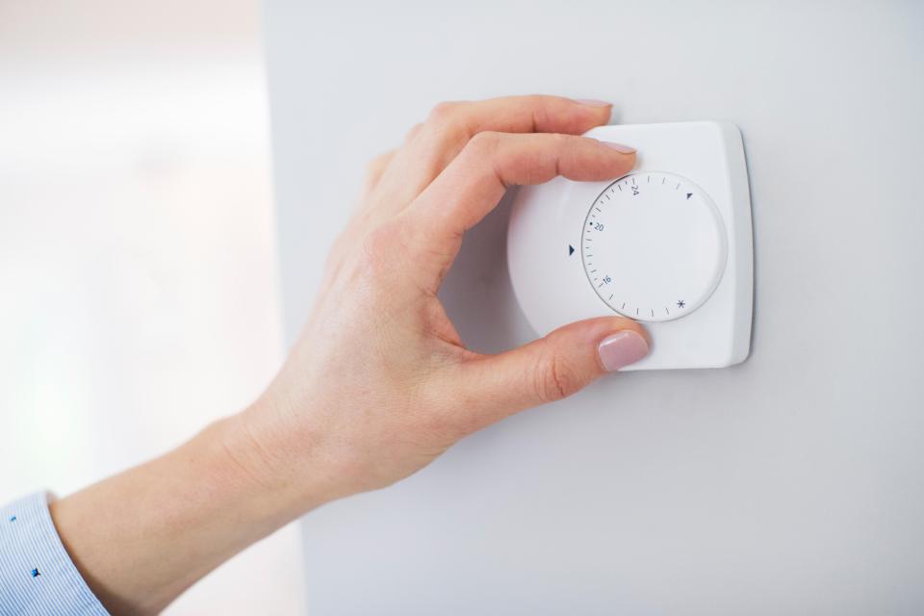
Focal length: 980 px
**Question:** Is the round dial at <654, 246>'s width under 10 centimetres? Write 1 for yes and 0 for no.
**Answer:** 1

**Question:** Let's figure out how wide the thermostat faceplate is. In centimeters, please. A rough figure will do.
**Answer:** Around 8 centimetres across.

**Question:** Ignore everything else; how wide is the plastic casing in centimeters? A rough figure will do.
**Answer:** The plastic casing: about 8 centimetres.

